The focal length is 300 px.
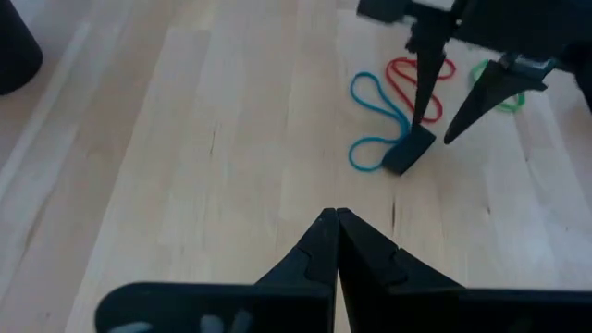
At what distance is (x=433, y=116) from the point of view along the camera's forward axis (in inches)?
12.01

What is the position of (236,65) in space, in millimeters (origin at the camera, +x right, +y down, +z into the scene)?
(-65, -110, 314)

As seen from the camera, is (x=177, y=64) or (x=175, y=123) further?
(x=177, y=64)

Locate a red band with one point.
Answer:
(400,90)

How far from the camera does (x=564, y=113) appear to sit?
12.59 inches

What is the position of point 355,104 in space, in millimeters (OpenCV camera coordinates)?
(58, -67, 304)

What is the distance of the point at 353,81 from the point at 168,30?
211 mm

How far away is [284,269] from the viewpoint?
2.49 inches

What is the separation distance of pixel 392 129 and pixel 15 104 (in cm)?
35.6

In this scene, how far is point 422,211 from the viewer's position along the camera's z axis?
26.1 centimetres

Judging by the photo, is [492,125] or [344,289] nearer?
[344,289]

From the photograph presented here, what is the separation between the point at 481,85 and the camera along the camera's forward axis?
0.776ft

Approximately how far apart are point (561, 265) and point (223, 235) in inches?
11.16

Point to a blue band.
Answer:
(403, 123)

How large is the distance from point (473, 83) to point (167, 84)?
1.064 feet

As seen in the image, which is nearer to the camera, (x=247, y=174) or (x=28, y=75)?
(x=247, y=174)

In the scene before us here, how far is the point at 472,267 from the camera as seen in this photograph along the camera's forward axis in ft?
0.798

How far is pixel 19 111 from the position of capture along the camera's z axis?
273mm

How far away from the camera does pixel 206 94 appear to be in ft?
0.970
